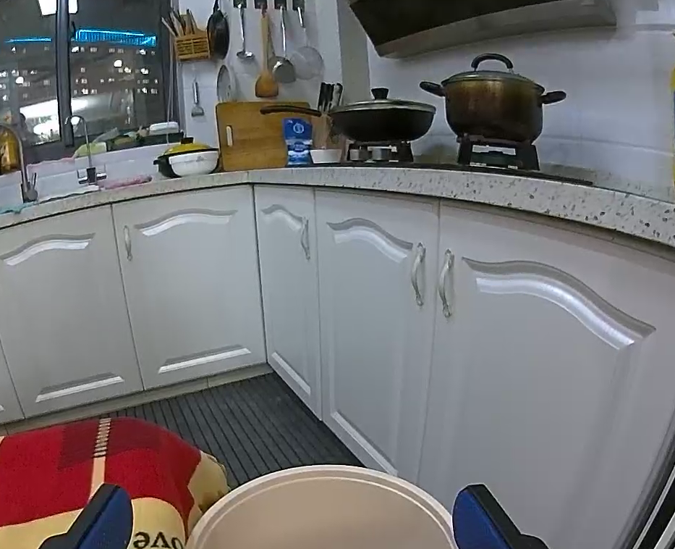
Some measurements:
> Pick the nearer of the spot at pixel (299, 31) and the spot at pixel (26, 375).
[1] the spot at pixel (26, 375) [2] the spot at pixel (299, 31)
1
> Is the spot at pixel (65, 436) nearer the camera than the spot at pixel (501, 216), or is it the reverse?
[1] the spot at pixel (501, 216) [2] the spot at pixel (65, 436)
2
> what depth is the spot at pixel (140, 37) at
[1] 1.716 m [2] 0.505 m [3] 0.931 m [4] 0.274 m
1
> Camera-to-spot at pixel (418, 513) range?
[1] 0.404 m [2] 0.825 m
1
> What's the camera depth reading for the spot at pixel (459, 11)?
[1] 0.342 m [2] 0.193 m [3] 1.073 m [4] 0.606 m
3
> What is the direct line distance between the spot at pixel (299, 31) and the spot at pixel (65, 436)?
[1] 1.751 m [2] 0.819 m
1
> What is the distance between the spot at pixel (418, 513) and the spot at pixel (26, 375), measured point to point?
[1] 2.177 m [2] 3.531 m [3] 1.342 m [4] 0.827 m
3
